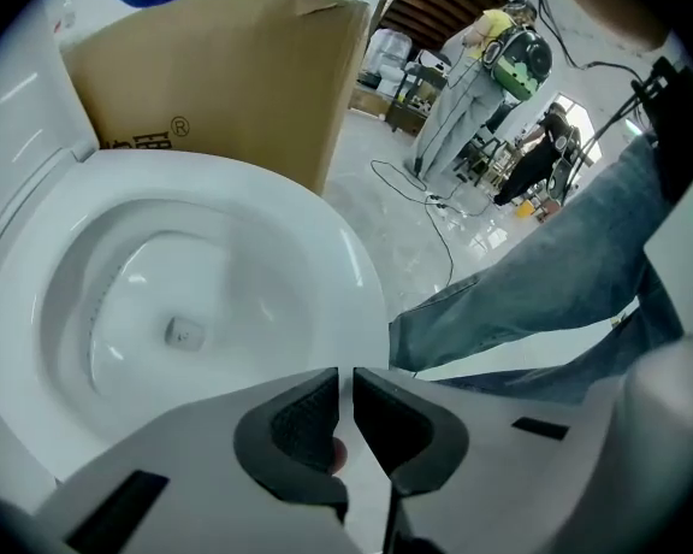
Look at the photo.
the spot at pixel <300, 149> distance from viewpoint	0.239 meters.
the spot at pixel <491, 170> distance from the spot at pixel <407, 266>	2.663 meters.
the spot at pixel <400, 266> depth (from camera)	0.861 meters.
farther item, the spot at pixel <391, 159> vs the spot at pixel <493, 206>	The spot at pixel <493, 206>.
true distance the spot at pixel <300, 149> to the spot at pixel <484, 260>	1.426 meters.
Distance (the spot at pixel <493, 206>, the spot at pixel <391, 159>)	1.520 meters.
